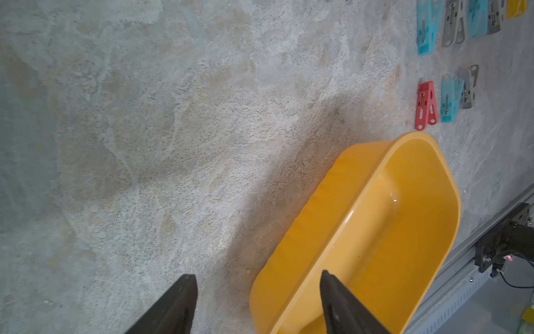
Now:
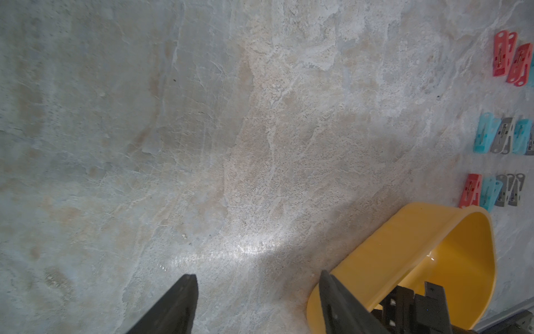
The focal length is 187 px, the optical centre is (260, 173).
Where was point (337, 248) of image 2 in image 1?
[269, 233]
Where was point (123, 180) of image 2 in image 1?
out of view
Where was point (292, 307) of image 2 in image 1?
[236, 311]
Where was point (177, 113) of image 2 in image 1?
out of view
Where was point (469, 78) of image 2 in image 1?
out of view
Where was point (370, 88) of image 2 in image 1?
[237, 23]
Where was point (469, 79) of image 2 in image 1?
out of view
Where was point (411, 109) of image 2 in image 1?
[312, 31]
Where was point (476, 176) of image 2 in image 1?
[427, 85]
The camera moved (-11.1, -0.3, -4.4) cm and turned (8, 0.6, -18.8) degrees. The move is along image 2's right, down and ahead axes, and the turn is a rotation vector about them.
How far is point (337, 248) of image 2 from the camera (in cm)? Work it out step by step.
Same point in image 1: (269, 233)
Lens distortion: small
With the camera's turn undone = (269, 233) rotated by (-8, -0.6, 18.8) degrees = (242, 262)
Shift in x = 242 - 337 = -95 px
Pixels from centre = 242 - 260 = -18 px
Depth = (focal length * move right - pixels from centre * move ahead) / shift = (187 * (-11.1) - (-18) * (-4.4)) / (-95) = (-2075.7 - 79.2) / (-95) = -2154.9 / (-95) = 22.7 cm
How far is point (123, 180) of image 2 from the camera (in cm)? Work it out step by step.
Same point in image 1: out of view, so can't triangulate
Estimated depth ~ 14.9 cm
